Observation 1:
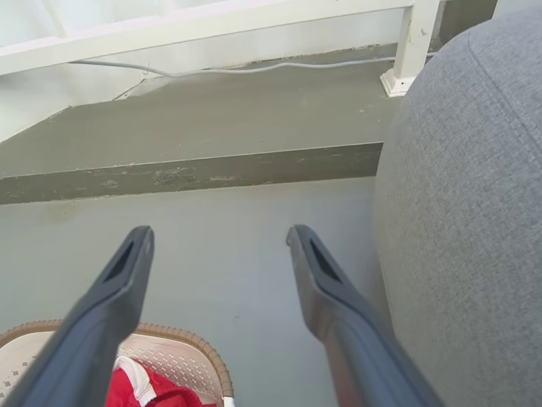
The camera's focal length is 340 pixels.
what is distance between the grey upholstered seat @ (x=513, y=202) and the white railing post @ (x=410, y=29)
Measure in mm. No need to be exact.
487
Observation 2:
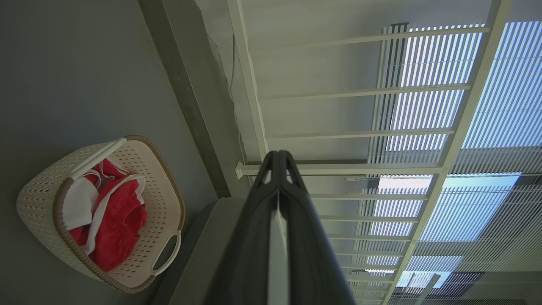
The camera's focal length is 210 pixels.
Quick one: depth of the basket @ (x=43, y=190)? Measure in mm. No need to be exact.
278
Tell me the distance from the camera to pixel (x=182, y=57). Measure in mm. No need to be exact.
668
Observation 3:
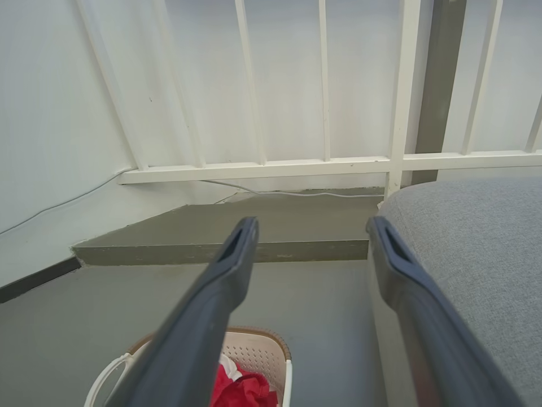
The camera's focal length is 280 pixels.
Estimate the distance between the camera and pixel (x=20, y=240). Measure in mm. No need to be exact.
835
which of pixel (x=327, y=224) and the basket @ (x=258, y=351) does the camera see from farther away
pixel (x=327, y=224)
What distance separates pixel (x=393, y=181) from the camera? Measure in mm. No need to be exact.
804
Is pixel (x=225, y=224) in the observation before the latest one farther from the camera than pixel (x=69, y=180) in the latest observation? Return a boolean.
false
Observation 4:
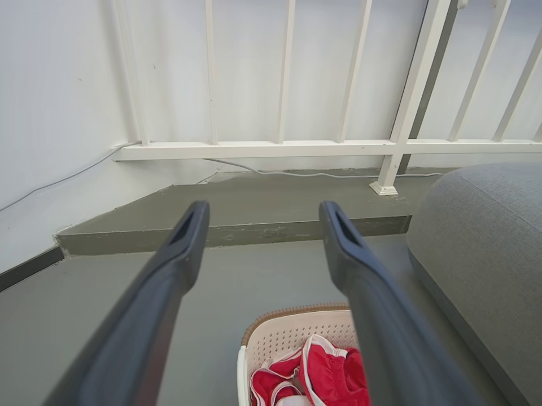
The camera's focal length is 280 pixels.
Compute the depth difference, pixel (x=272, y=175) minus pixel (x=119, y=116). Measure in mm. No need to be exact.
356
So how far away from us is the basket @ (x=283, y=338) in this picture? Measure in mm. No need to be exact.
490
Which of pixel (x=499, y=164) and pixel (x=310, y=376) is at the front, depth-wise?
pixel (x=310, y=376)
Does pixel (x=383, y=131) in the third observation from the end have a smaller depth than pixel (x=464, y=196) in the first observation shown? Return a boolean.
false
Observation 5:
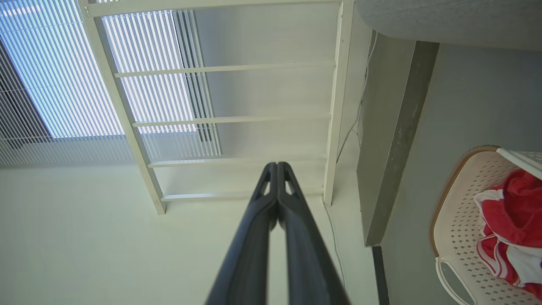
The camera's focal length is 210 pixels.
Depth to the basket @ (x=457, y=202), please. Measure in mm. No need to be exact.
415
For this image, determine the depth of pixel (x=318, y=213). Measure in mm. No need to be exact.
1022
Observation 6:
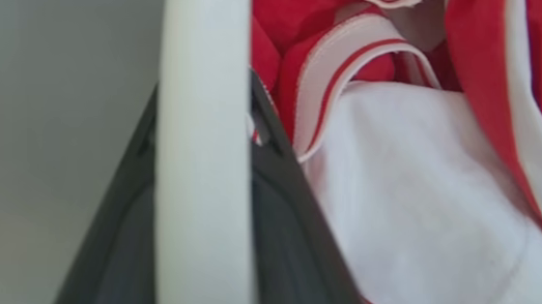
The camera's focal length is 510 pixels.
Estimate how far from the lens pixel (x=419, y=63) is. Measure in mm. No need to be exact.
166
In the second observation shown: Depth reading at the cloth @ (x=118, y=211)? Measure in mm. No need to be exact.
423
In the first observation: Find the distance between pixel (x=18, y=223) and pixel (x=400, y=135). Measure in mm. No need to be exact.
702
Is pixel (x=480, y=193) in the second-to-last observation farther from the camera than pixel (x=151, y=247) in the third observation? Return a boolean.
false
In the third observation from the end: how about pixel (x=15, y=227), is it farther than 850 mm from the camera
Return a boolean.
false
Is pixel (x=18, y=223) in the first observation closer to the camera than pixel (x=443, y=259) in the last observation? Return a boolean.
false
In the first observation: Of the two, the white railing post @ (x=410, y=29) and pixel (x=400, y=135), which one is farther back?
white railing post @ (x=410, y=29)
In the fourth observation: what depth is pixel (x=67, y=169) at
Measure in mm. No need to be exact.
636
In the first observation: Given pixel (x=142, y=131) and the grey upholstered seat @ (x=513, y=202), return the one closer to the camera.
grey upholstered seat @ (x=513, y=202)
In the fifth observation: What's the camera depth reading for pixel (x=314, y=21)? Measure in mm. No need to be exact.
877
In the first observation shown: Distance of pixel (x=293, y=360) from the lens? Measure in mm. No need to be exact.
427
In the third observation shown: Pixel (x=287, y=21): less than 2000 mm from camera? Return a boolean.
true
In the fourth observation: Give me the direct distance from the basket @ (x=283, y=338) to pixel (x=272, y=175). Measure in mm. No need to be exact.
659
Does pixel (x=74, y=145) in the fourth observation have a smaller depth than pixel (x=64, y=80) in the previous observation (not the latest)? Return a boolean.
true
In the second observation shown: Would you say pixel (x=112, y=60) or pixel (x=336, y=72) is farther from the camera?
pixel (x=336, y=72)
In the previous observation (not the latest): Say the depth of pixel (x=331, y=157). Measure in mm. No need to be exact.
913
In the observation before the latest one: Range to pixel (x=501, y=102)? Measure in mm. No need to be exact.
415
